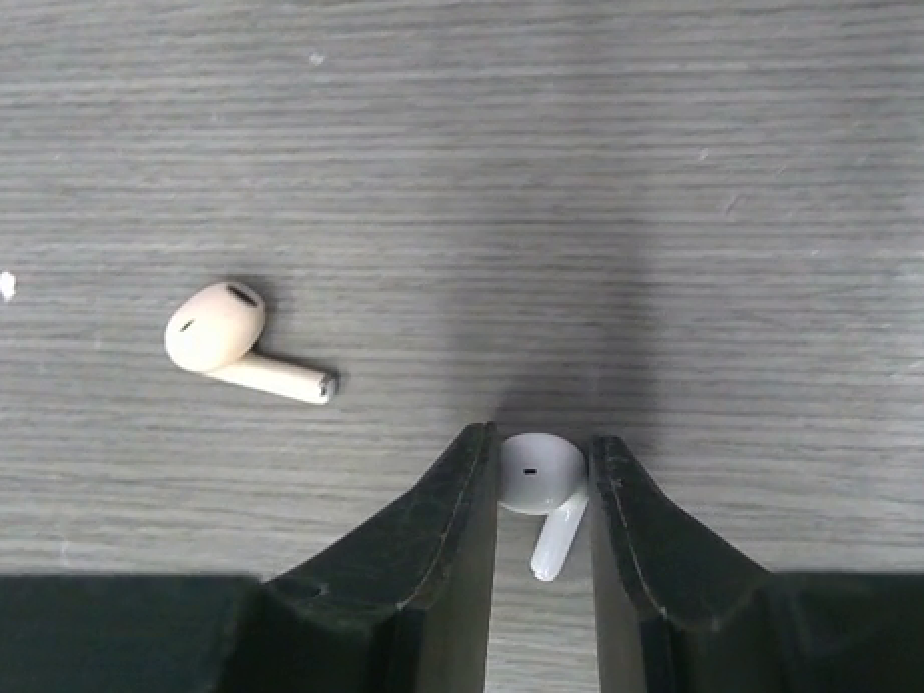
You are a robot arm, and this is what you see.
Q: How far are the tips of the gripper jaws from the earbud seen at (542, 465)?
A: It measures 4 mm.
